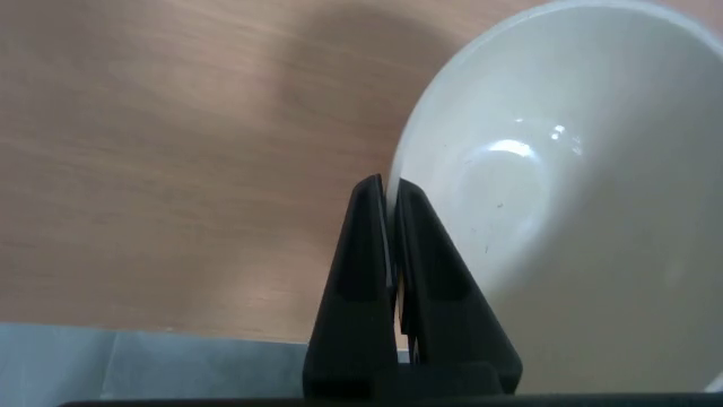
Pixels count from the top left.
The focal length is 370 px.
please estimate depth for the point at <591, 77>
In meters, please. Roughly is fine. 0.14 m
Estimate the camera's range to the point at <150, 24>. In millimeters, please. 151 mm
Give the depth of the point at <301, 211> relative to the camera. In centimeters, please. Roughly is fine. 15 cm
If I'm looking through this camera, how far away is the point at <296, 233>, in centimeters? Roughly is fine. 15 cm
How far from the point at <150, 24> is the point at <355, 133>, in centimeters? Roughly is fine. 10 cm
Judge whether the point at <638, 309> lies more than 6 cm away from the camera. yes
